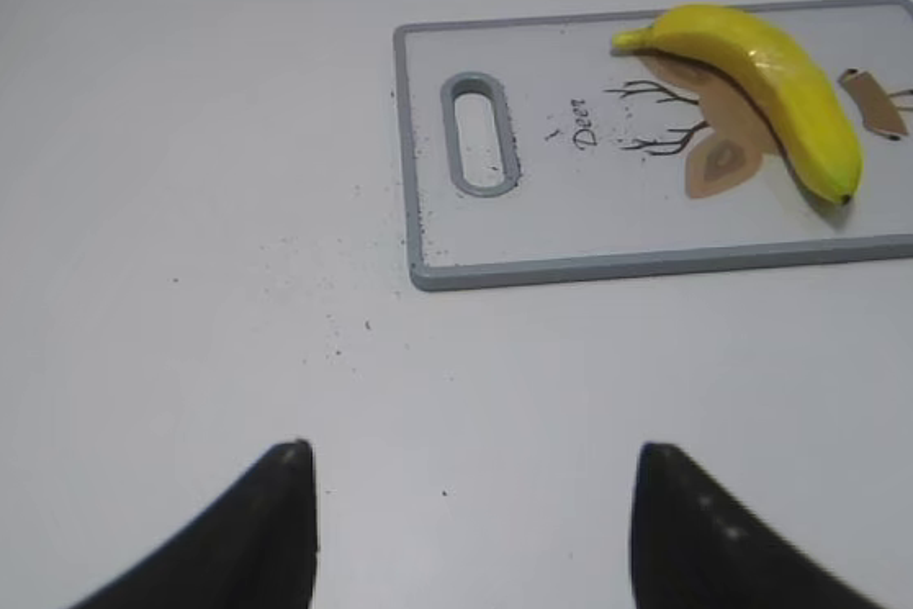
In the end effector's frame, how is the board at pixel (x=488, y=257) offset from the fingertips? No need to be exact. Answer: It's 11 mm to the right, 59 mm down and 298 mm forward in the gripper's frame.
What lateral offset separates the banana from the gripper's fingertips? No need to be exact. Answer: 174 mm to the right, more or less.
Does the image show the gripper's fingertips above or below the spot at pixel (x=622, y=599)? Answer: In the image, the gripper's fingertips are above the spot at pixel (x=622, y=599).
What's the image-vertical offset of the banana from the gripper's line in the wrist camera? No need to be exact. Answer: That's 21 mm up, gripper frame.
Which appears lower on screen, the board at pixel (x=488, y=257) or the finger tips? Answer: In the image, the finger tips appear lower than the board at pixel (x=488, y=257).
